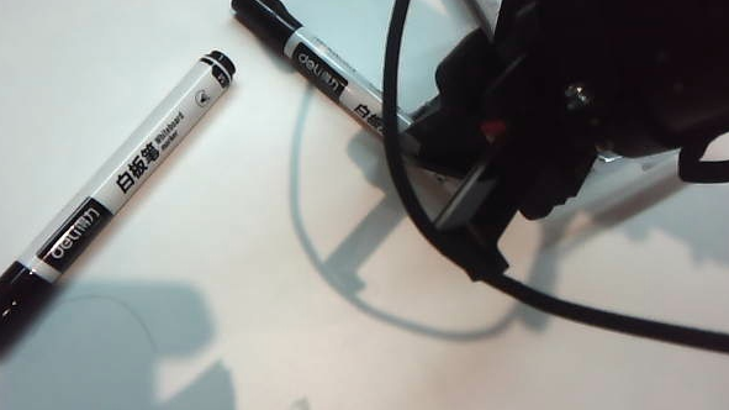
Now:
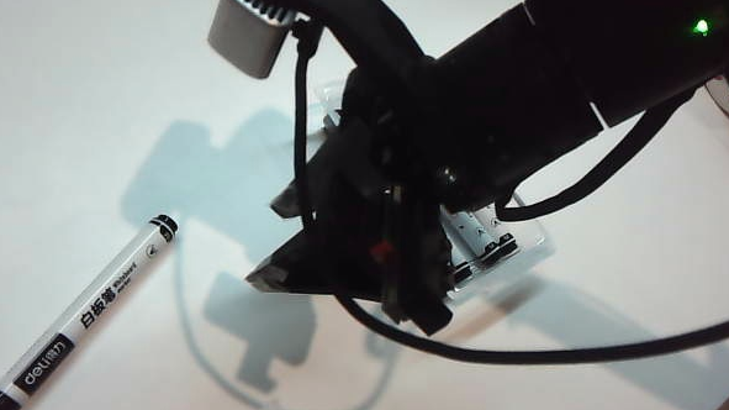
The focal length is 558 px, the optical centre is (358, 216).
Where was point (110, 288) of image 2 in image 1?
[152, 143]
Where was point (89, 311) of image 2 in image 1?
[127, 172]
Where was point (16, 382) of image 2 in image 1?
[41, 255]
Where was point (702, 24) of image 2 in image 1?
moved
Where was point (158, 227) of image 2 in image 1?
[210, 68]
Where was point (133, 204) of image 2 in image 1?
[182, 37]
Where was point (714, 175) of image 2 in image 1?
out of view
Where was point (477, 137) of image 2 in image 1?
moved
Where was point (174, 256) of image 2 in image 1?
[233, 106]
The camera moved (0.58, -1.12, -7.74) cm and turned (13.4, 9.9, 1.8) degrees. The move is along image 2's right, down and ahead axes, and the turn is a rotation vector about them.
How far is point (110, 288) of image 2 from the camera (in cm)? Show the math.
In image 1: (152, 143)
Lens distortion: small
With the camera's turn undone = (152, 143) rotated by (-13.4, -9.9, -1.8) degrees = (34, 282)
Shift in x = 34 - 110 = -76 px
Pixels from centre = 34 - 358 = -324 px
Depth = (focal length * move right - pixels from centre * move ahead) / shift = (558 * 0.58 - (-324) * (-7.74)) / (-76) = (323.64 - 2507.76) / (-76) = -2184.12 / (-76) = 28.7 cm
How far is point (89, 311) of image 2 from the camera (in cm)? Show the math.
In image 1: (127, 172)
Lens distortion: small
With the camera's turn undone = (127, 172) rotated by (-13.4, -9.9, -1.8) degrees = (1, 315)
Shift in x = 1 - 89 = -88 px
Pixels from centre = 1 - 358 = -357 px
Depth = (focal length * move right - pixels from centre * move ahead) / shift = (558 * 0.58 - (-357) * (-7.74)) / (-88) = (323.64 - 2763.18) / (-88) = -2439.54 / (-88) = 27.7 cm
